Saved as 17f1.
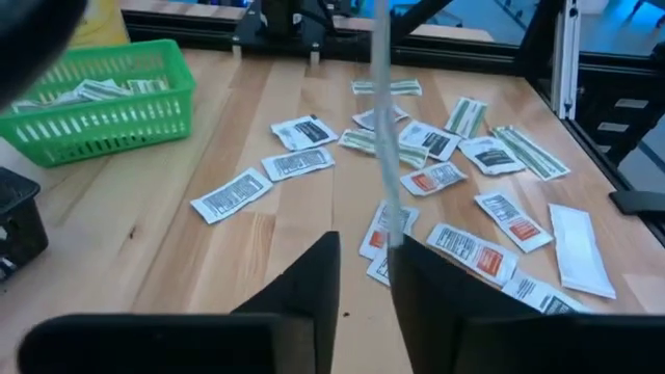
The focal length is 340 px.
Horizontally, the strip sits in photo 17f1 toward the right.
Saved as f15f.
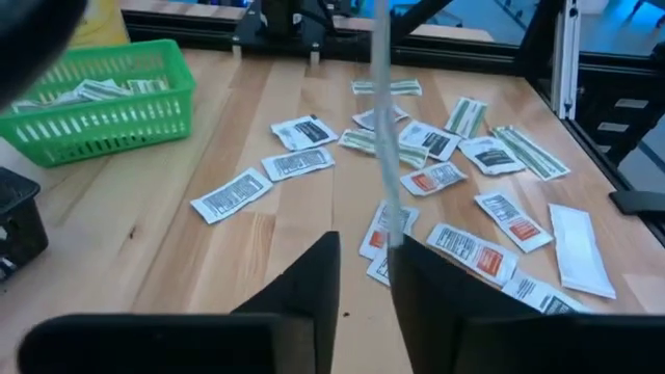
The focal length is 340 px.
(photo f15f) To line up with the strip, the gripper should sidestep right.
